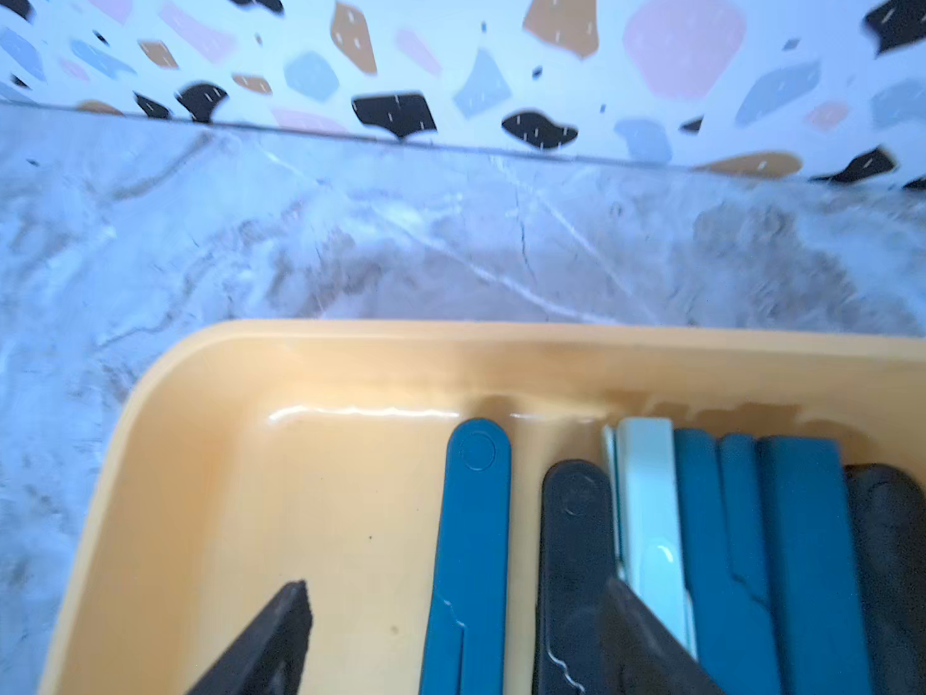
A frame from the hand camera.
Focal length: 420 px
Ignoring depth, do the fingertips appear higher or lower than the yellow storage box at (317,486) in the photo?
lower
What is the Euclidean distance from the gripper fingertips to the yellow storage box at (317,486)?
15.0 centimetres
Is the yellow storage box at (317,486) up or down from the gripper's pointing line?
down
